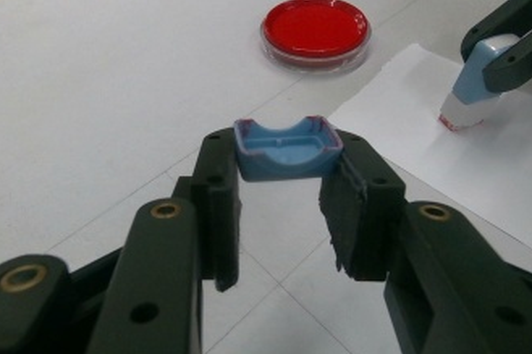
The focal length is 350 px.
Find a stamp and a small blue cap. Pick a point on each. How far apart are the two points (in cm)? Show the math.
Stamp: at (471, 89), depth: about 18.4 cm
Small blue cap: at (288, 147), depth: about 10.8 cm
Offset across the image: about 11.1 cm
Depth offset = 18.4 - 10.8 = 7.6 cm
Straight-line distance = sqrt(offset across the image^2 + depth offset^2) = sqrt(11.1^2 + 7.6^2) = 13.5 cm
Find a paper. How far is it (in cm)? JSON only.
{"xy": [497, 168], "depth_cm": 19.1}
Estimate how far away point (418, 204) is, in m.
0.081
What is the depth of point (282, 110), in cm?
22.5
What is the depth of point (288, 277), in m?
0.161
